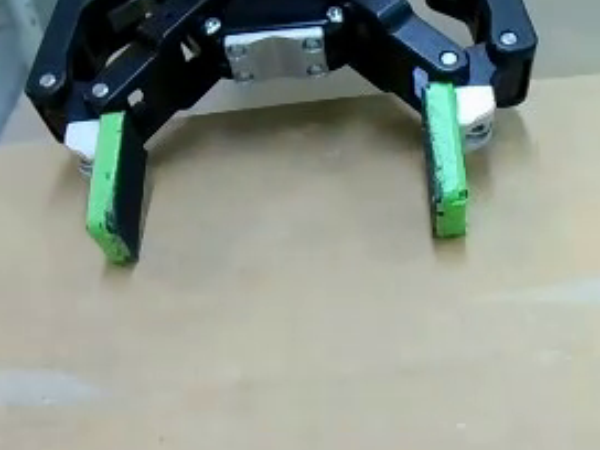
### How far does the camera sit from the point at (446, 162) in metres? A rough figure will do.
0.20m

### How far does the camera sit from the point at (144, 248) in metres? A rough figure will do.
0.23m

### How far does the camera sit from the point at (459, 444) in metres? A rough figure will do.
0.16m

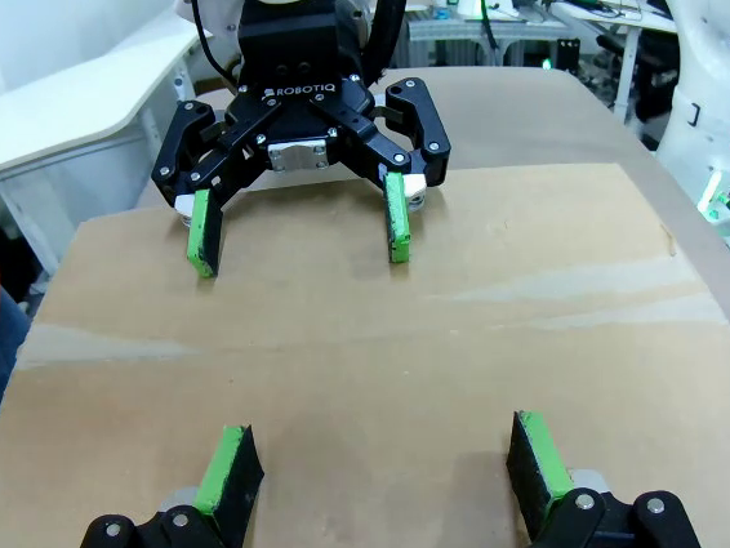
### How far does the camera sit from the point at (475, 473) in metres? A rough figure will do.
0.14m

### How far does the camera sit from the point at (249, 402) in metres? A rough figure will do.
0.17m

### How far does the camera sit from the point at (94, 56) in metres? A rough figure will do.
1.62m

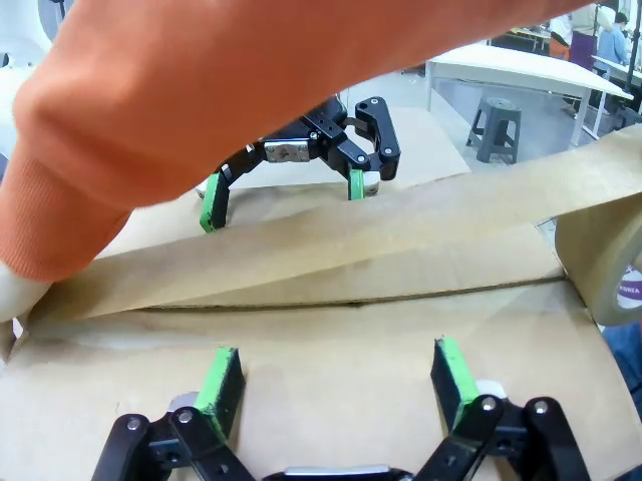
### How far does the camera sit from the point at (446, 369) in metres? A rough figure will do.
0.12m

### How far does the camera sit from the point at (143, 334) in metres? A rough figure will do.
0.18m

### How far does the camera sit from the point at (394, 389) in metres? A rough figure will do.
0.15m

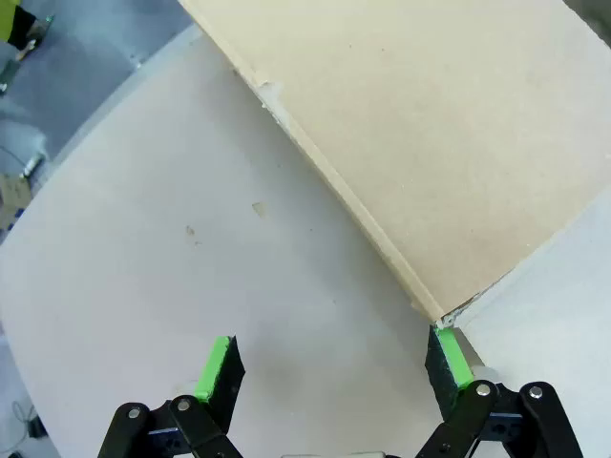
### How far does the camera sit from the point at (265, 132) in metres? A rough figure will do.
0.26m

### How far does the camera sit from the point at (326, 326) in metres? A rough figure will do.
0.24m

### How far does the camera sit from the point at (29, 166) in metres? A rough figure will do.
1.42m

